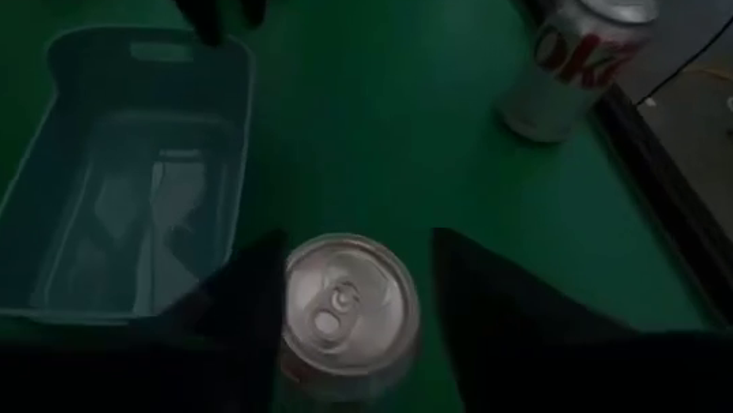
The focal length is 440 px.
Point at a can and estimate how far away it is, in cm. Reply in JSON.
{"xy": [594, 33], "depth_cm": 30.1}
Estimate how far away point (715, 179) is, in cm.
155.4
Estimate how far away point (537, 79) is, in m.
0.345
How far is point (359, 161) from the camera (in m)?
0.364
